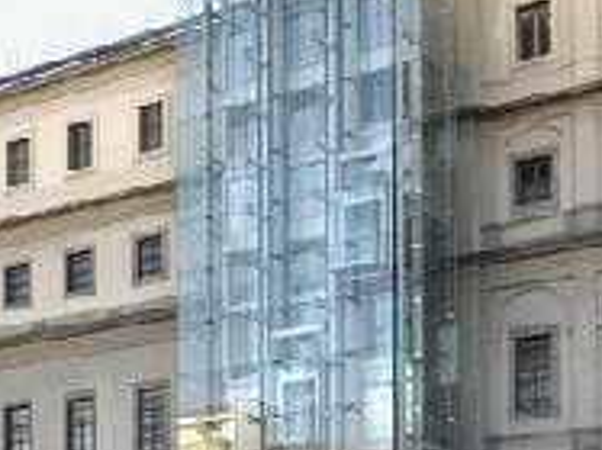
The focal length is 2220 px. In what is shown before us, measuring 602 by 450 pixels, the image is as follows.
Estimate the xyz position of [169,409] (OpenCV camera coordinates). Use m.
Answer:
(-3.35, 4.71, 56.29)

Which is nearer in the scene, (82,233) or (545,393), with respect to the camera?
(545,393)

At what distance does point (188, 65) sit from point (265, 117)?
9.87 feet

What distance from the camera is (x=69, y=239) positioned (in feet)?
194

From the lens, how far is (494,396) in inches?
1983

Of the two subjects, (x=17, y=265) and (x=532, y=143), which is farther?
(x=17, y=265)

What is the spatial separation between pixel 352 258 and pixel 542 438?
5.80 metres

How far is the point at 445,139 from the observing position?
50530 millimetres

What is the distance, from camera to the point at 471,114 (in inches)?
2002

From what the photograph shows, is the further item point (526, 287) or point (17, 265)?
point (17, 265)

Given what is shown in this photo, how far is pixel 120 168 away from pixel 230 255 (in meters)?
6.55

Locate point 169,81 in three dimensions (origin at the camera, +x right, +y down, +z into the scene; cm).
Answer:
(-337, -365, 5658)

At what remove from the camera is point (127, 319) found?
57.1 meters

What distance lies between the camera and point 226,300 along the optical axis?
2078 inches

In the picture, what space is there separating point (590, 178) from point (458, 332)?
15.7ft

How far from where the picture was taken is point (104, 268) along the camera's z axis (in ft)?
191

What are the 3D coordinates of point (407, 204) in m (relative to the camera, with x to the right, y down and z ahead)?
(2.34, -0.46, 49.63)

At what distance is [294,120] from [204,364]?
6346mm

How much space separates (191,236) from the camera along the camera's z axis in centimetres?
5357

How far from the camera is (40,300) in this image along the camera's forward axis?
5981cm

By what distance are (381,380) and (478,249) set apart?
3.86m
